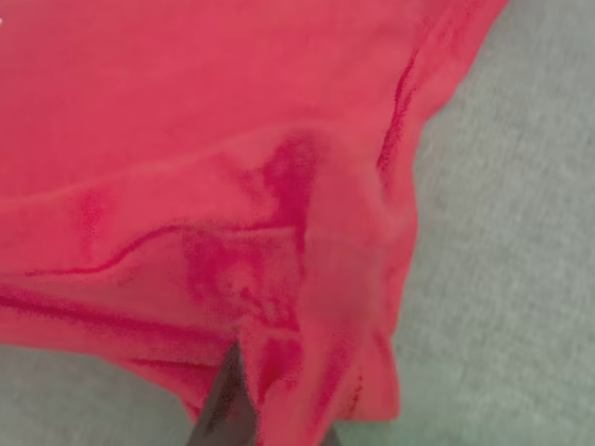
(1) what is distance of the spot at pixel (127,15) to the camera
(Unit: metres)
Solution: About 0.153 meters
(2) Quick one: depth of the spot at pixel (560,382) in metres?
Solution: About 0.132 meters
(3) am i right that the spot at pixel (170,376) is further from camera than the spot at pixel (394,146)
Solution: No
(4) What distance is the spot at pixel (215,51) from the camera at in metres?
Solution: About 0.149 meters
(5) How far back from the lens is the spot at pixel (255,62) in metres?
Solution: About 0.148 meters
(6) How far does the spot at pixel (525,46) lie from the point of view of this shot in metres?
Solution: About 0.187 meters
(7) How far does the spot at pixel (127,15) sit from the spot at pixel (525,46) in metres?
Solution: About 0.130 meters
